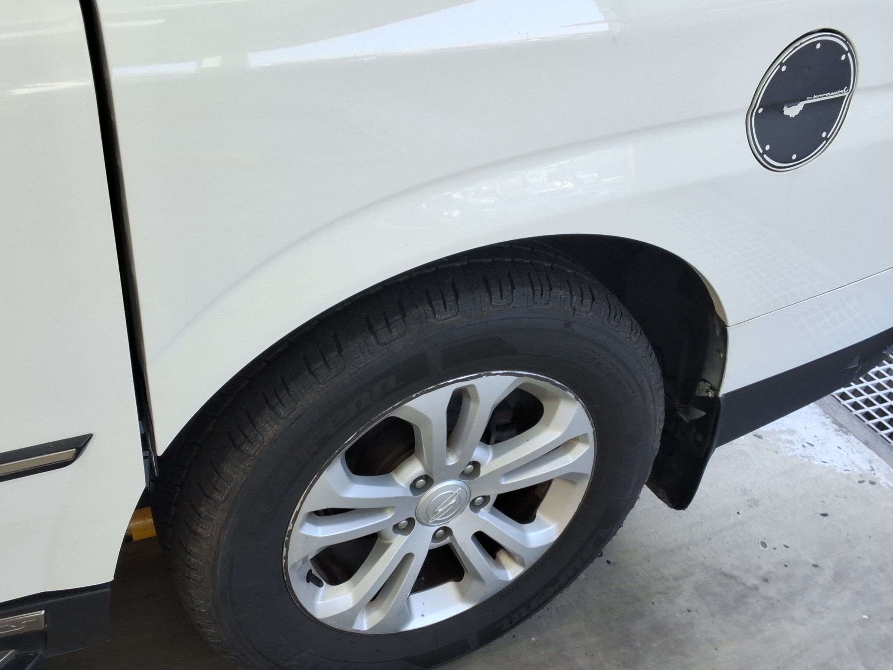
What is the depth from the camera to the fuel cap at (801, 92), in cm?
118.5
